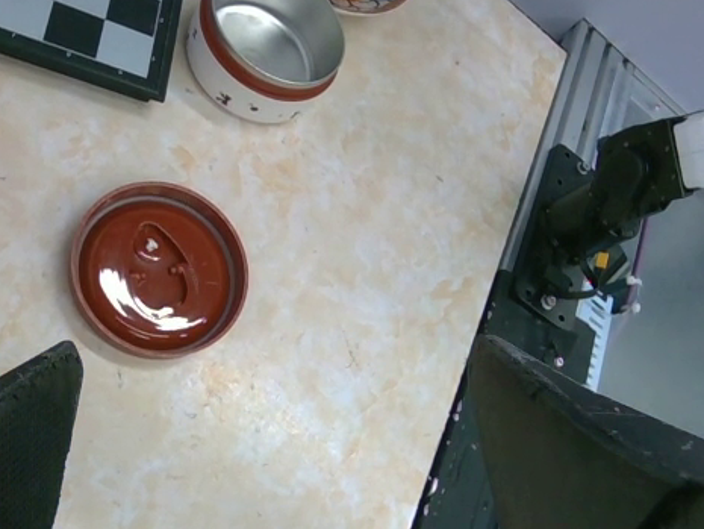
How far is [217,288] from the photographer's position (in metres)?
0.43

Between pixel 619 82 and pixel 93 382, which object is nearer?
pixel 93 382

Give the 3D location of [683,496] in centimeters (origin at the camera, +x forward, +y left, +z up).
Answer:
(7.6, -3.6, -2.6)

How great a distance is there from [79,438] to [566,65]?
2.149ft

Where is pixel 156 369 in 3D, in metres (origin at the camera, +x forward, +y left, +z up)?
(0.403, 0.124, -0.066)

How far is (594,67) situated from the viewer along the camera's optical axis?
31.05 inches

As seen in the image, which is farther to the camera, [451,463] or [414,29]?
[414,29]

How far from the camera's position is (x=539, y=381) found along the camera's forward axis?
0.387ft

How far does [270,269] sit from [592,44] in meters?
0.55

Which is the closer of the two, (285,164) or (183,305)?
(183,305)

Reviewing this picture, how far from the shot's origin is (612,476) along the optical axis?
0.09 metres

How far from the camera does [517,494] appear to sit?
12.3 centimetres

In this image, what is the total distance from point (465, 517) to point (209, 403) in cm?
21.2

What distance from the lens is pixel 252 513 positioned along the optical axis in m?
0.41

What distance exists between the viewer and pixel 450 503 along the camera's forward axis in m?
0.49

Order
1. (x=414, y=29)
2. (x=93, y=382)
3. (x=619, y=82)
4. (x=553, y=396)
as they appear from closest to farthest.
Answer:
(x=553, y=396) → (x=93, y=382) → (x=414, y=29) → (x=619, y=82)

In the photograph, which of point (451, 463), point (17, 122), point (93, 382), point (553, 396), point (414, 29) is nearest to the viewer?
point (553, 396)

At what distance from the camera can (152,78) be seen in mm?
447

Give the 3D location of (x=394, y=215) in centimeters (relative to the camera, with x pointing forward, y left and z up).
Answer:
(55.4, -3.3, 4.0)

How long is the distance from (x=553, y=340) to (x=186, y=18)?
0.41 meters

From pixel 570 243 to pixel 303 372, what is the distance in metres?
0.29

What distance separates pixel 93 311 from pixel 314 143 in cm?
23.3

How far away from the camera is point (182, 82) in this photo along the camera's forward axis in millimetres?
484
